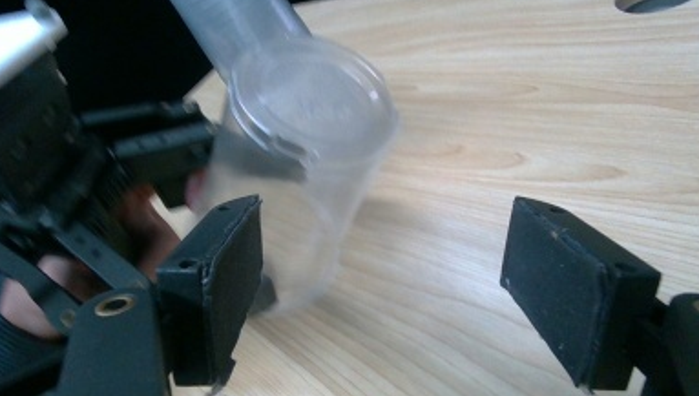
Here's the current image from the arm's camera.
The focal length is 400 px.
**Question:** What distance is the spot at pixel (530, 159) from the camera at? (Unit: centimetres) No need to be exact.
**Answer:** around 24 centimetres

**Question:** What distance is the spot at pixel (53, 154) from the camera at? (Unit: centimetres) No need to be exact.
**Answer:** around 17 centimetres

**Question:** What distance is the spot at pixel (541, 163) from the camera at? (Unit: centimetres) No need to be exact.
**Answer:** around 23 centimetres

